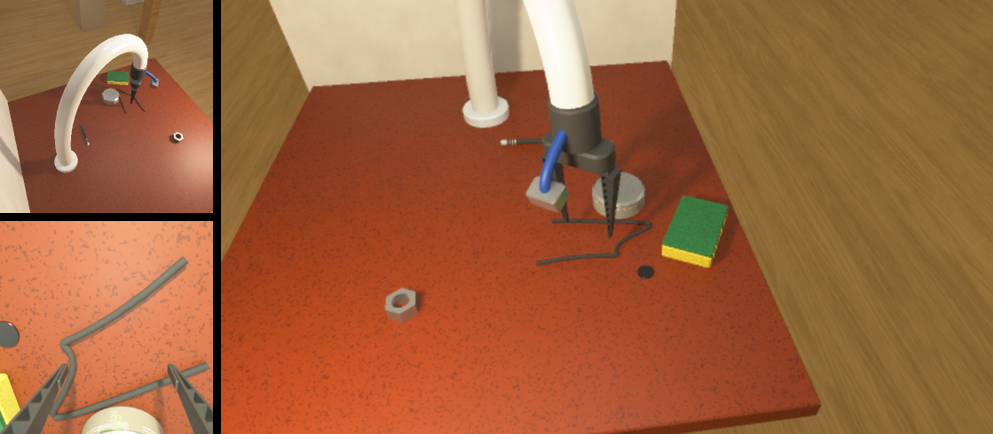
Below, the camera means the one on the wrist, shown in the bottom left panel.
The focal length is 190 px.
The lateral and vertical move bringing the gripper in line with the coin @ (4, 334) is 98 millimetres left and 11 millimetres up.
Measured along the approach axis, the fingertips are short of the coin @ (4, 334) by 35 millimetres.
